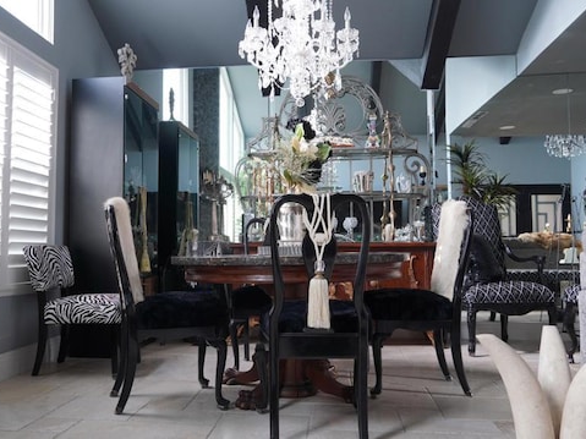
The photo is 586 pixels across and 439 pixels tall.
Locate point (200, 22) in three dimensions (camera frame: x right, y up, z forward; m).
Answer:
(-0.79, 1.67, 4.80)

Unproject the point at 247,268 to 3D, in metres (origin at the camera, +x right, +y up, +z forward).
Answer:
(-0.19, -0.20, 2.37)

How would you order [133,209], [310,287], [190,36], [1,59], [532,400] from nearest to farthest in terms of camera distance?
1. [532,400]
2. [310,287]
3. [1,59]
4. [133,209]
5. [190,36]

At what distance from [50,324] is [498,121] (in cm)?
521

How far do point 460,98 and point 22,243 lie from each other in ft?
17.5

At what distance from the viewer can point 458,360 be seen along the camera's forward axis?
2.84 meters

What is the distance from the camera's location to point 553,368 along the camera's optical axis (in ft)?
4.59

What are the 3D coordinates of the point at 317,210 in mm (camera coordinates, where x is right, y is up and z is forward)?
(88, 31, 2098)

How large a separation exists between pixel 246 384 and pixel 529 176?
4044 mm

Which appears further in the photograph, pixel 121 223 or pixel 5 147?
pixel 5 147

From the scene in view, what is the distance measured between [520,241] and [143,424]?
14.8 ft

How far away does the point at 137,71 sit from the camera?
539 cm

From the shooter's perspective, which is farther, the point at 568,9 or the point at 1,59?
the point at 568,9

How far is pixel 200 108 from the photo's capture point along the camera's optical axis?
8.35 meters

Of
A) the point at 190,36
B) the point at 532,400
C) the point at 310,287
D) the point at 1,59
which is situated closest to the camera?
the point at 532,400

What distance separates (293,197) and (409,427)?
3.45 feet

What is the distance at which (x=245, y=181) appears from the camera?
652 cm

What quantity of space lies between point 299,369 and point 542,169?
13.2 ft

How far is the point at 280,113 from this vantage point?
532 cm

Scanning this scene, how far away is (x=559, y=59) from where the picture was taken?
503cm

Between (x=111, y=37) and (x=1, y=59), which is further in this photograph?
(x=111, y=37)

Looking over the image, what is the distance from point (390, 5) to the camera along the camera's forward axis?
193 inches

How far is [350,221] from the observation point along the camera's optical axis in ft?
16.0
